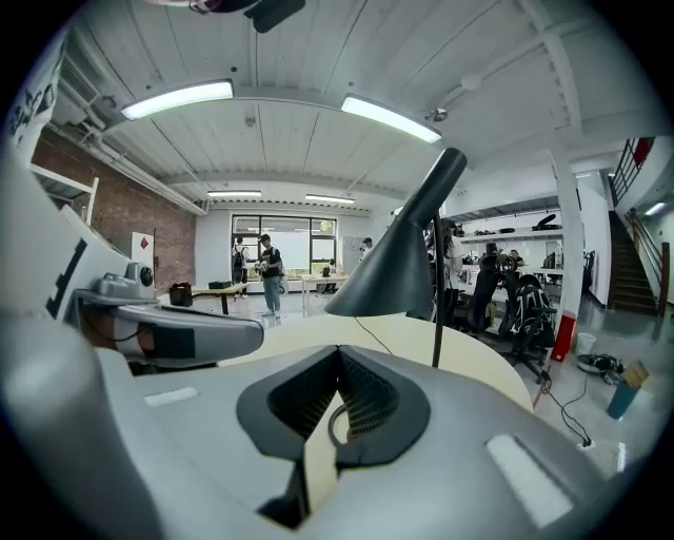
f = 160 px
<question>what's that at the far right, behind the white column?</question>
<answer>it's a staircase with a railing.</answer>
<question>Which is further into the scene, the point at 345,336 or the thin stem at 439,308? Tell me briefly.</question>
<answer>the point at 345,336</answer>
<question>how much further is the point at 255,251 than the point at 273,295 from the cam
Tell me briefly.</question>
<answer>It's 1.19 meters deeper.</answer>
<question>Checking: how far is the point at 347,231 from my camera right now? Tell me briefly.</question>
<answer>Around 4.06 meters.</answer>
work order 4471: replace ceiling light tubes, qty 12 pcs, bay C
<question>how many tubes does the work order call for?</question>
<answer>12 pcs</answer>
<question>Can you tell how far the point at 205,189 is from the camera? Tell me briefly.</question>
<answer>2.53 meters.</answer>
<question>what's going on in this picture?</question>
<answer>it's a fisheye view from a gripper over a round pale table with a dark desk lamp on it, in a bright workshop with a few people in the background.</answer>
